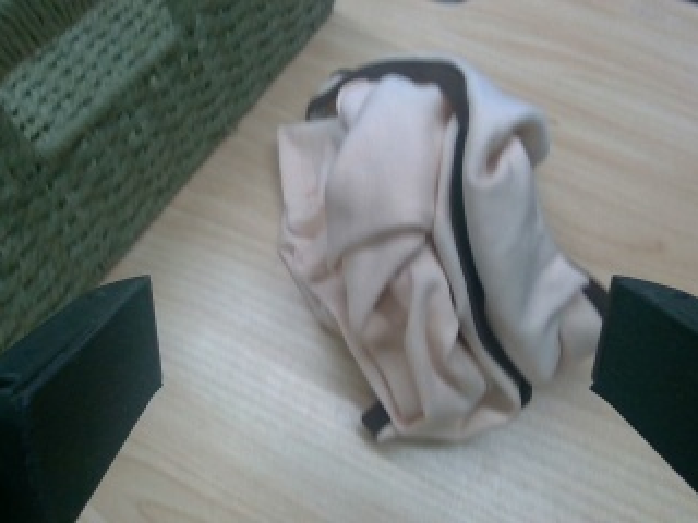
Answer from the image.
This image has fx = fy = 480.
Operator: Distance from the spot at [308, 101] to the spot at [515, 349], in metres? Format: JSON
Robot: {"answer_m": 0.193}
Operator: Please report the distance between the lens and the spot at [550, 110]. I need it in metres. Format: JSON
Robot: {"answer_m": 0.299}
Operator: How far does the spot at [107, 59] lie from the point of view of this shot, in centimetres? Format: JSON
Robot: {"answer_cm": 16.8}
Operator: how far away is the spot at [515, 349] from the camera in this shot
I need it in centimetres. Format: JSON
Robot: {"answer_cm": 16.2}
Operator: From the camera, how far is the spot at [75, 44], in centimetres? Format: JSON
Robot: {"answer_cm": 15.4}
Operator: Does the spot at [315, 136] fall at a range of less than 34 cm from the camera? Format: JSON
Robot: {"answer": true}
